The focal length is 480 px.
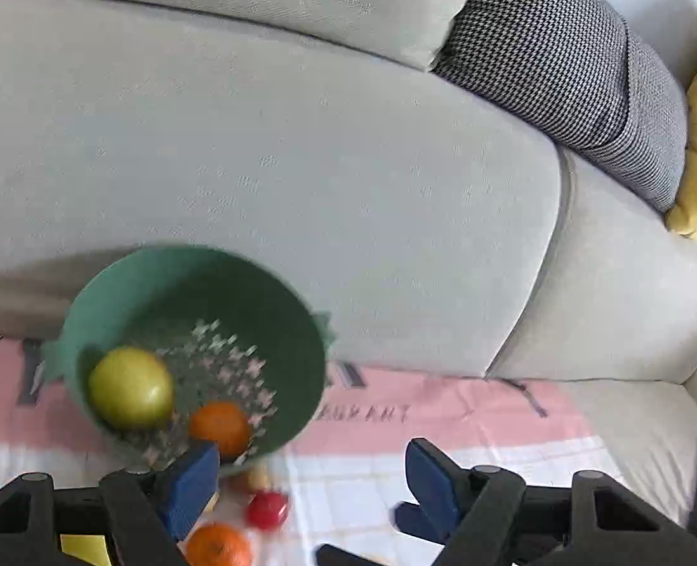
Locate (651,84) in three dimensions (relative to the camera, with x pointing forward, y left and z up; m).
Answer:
(0.540, -0.443, 0.300)

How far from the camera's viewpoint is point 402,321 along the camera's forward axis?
0.502 metres

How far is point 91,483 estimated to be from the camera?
270mm

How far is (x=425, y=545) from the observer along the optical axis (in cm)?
34.7

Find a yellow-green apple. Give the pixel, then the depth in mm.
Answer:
[130, 387], 286 mm

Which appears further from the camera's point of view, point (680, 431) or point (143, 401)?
point (680, 431)

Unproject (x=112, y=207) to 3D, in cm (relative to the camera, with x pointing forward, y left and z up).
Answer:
(33.6, 18.5, 6.4)

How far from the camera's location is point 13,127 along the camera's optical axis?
0.279 metres

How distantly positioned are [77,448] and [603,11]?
0.739 meters

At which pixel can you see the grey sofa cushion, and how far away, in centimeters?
[245,134], 36.1 centimeters

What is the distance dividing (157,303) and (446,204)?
29.0 centimetres

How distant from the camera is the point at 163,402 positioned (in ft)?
0.995

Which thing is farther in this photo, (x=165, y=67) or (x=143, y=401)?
(x=165, y=67)

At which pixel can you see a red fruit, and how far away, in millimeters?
(266, 509), 296 millimeters

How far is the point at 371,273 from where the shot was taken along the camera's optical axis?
45.8 cm

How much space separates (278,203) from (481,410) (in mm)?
322

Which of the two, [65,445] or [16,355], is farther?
[16,355]

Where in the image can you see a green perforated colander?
(207, 292)

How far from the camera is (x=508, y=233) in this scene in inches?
20.30

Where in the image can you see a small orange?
(219,428)

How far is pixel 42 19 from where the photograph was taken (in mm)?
268

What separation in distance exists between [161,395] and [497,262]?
0.388 m
